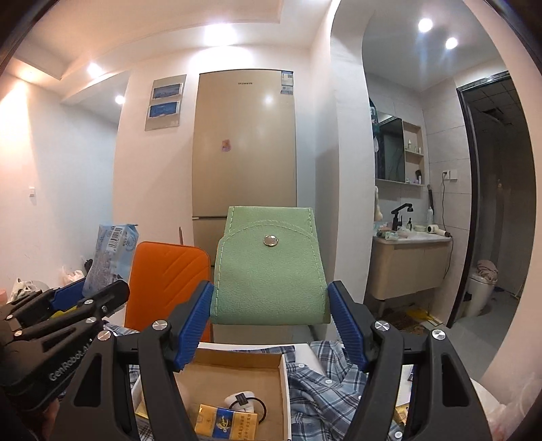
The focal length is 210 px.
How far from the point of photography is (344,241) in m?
1.13

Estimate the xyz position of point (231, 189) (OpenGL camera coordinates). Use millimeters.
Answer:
(-185, 189, -969)

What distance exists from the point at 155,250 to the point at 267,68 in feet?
5.25

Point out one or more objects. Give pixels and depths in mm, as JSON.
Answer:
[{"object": "green snap-button pouch", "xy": [269, 271], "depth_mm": 125}, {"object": "blue plaid shirt", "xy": [325, 390], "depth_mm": 252}]

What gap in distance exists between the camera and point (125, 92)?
1250 millimetres

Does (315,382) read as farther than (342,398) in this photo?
Yes

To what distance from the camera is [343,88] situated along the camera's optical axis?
1000mm

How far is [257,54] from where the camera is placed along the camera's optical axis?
4.271ft

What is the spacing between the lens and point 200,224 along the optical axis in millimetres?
981

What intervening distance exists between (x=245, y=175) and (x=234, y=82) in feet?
1.71

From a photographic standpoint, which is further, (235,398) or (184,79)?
(184,79)

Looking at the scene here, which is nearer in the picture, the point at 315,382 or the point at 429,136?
the point at 315,382

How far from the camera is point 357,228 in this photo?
1.12 meters

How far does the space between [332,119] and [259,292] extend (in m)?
1.27

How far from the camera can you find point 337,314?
97 mm

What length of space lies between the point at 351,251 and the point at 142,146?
171.9cm

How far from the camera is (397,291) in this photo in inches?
47.53

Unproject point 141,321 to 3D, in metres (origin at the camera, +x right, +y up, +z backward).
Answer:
(-0.476, -0.340, -0.602)
